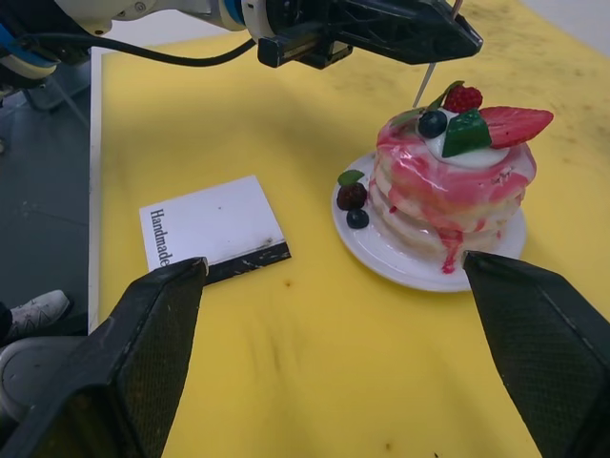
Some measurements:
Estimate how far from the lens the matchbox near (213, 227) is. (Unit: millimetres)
245

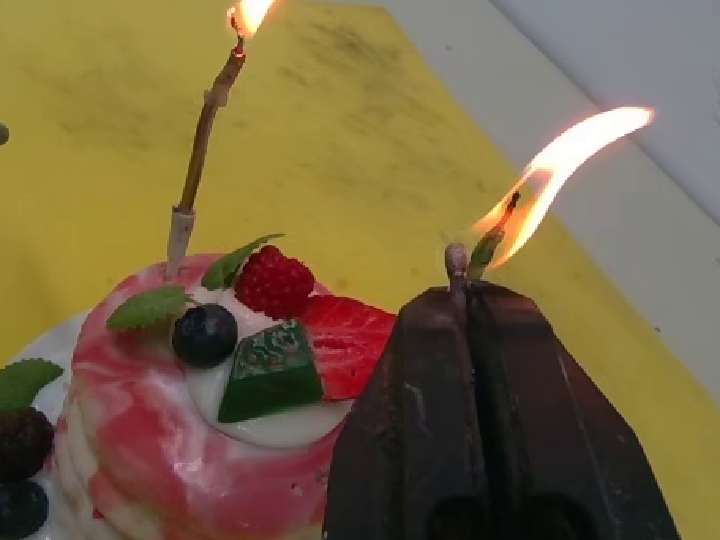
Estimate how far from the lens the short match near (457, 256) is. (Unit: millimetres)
116

